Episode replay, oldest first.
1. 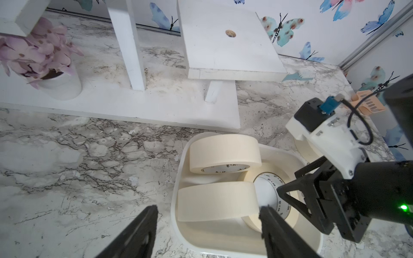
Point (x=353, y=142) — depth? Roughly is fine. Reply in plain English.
In camera coordinates, point (x=353, y=142) has a depth of 16 cm.
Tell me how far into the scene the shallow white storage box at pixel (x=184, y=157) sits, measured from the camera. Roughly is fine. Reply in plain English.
Looking through the camera, the shallow white storage box at pixel (x=184, y=157) is about 23 cm away.
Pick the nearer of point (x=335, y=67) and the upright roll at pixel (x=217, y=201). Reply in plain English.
Out of point (x=335, y=67) and the upright roll at pixel (x=217, y=201), closest to the camera is the upright roll at pixel (x=217, y=201).
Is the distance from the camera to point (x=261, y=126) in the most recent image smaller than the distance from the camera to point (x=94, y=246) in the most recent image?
Nope
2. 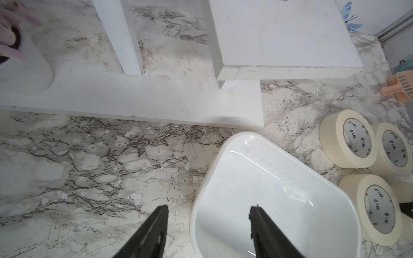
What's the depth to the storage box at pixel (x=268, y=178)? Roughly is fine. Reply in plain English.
The storage box at pixel (x=268, y=178) is at a depth of 27 cm.
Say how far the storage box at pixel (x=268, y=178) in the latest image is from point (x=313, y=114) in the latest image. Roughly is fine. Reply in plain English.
The real-world distance between the storage box at pixel (x=268, y=178) in the latest image and point (x=313, y=114) in the latest image is approximately 19 cm.
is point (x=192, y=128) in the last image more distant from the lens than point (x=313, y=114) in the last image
Nope
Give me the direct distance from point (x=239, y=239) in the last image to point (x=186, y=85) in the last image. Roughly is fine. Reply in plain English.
A string stretched from point (x=239, y=239) in the last image to point (x=186, y=85) in the last image would measure 25 cm.
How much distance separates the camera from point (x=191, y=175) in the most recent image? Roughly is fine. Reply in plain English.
Point (x=191, y=175) in the most recent image has a depth from the camera of 23 cm.
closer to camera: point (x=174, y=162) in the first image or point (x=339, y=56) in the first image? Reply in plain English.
In the depth comparison of point (x=174, y=162) in the first image and point (x=339, y=56) in the first image, the closer one is point (x=174, y=162) in the first image.
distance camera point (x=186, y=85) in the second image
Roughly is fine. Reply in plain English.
The estimated depth of point (x=186, y=85) in the second image from the camera is 25 cm.
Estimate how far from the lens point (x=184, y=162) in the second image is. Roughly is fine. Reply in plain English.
Seen from the camera, point (x=184, y=162) in the second image lies at a depth of 24 cm.
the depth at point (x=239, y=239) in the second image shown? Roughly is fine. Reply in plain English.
From the lens, point (x=239, y=239) in the second image shown is about 23 cm away.
